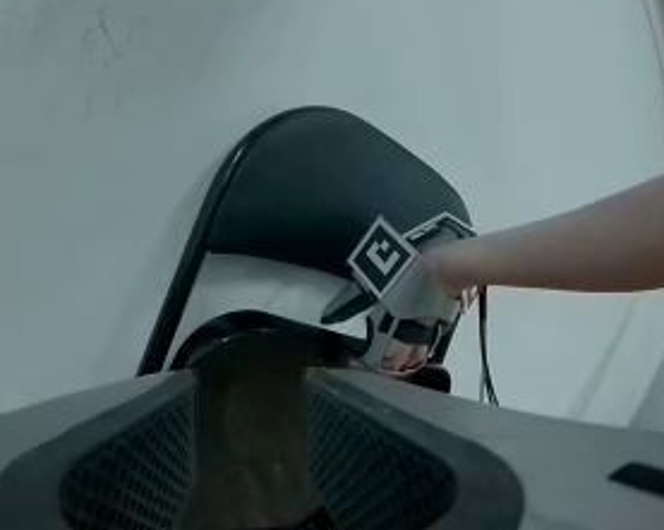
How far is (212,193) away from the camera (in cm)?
34.1

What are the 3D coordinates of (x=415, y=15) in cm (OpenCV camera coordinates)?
(12.5, -32.0, 41.5)

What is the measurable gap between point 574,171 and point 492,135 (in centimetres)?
43.1

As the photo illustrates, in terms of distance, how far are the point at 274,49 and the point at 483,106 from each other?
1.253ft

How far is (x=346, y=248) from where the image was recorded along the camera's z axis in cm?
44.9

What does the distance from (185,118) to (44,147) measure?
0.135m

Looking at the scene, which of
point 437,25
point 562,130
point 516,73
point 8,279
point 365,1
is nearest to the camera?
point 8,279

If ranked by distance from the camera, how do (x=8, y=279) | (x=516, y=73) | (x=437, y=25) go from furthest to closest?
(x=516, y=73) → (x=437, y=25) → (x=8, y=279)

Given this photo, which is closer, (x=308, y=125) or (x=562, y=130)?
(x=308, y=125)

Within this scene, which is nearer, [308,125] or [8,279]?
[8,279]

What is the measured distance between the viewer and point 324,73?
14.55 inches

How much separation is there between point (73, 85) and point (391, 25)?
37.6 cm

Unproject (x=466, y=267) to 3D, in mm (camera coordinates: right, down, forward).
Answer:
(123, 4, 336)

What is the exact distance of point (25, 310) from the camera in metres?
0.277

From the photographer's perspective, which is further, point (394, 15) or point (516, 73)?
point (516, 73)

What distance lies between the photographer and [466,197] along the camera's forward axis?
59.8 centimetres

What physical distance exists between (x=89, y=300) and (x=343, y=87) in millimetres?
366

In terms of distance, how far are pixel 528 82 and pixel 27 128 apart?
0.784 m

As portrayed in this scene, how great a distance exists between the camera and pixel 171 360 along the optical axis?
0.376 meters

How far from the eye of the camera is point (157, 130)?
292mm

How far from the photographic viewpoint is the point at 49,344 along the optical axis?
0.302 meters

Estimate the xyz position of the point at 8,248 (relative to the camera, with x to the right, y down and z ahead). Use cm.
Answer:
(-29.1, -0.4, 24.9)

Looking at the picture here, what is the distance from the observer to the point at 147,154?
0.970 ft
